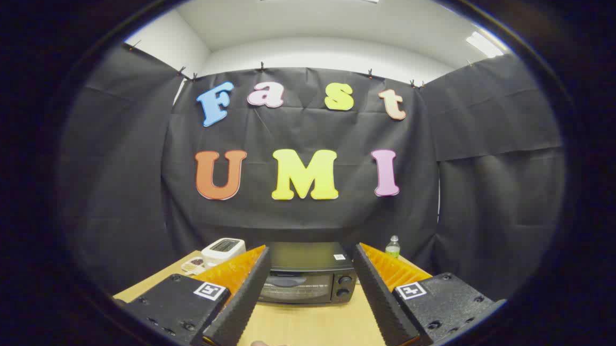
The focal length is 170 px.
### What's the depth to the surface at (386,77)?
107.6 cm

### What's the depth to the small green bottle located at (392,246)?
51.9 cm

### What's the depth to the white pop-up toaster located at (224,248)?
53.9 cm

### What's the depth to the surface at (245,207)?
82.1 cm

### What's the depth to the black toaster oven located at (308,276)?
35.8 cm

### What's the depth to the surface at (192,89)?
92.6 cm

